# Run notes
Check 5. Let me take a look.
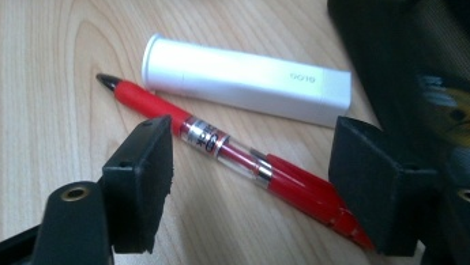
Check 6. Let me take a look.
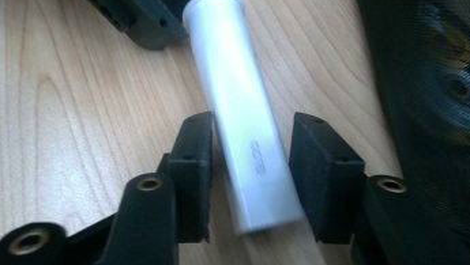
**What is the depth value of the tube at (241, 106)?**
97 millimeters

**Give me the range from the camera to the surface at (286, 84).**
131 millimeters

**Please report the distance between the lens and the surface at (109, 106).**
117 millimeters

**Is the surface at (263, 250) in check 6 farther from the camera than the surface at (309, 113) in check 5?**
no

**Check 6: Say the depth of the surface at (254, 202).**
93 millimeters

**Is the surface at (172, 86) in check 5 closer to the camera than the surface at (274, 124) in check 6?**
no

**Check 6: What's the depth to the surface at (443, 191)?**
110 millimeters

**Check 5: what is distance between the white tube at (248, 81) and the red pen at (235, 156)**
33 millimeters

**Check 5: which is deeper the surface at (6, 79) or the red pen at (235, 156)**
the surface at (6, 79)

